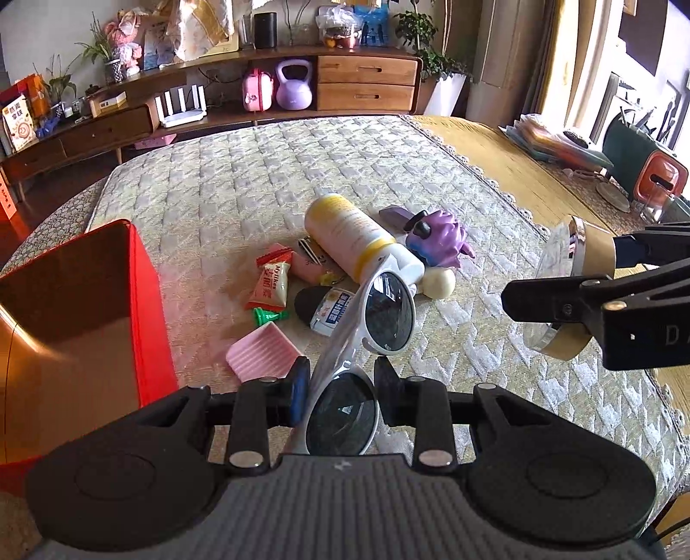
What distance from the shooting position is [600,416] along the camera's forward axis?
0.586 ft

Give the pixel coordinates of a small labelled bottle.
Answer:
(332, 308)

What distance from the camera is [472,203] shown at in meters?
0.353

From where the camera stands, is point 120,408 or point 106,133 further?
point 106,133

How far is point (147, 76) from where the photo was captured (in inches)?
43.76

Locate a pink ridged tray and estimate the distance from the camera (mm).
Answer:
[265,356], 209 mm

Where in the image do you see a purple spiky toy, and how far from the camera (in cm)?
(440,241), 23.9 cm

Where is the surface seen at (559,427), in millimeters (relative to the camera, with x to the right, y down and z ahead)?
(53, 34, 61)

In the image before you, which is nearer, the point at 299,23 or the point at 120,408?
the point at 120,408

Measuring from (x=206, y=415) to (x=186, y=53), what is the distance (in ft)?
5.926

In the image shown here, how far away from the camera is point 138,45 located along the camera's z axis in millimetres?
1083

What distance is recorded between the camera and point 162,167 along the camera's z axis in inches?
14.55

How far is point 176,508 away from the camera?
0.138ft

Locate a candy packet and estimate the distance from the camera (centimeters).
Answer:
(270,287), 23.5 centimeters

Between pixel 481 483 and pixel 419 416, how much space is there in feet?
0.097

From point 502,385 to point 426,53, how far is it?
1670mm

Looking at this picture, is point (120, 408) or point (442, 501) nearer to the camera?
point (442, 501)

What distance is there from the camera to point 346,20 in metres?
1.149

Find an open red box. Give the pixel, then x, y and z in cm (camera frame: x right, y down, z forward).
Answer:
(86, 302), at (-23.0, 1.3, 22.5)

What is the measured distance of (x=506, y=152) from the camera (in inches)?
18.98

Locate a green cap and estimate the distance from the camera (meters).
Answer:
(268, 317), 0.222 meters

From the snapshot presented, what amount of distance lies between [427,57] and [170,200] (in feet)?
5.008

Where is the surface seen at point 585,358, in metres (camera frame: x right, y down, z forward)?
(0.210, 0.061, 0.215)
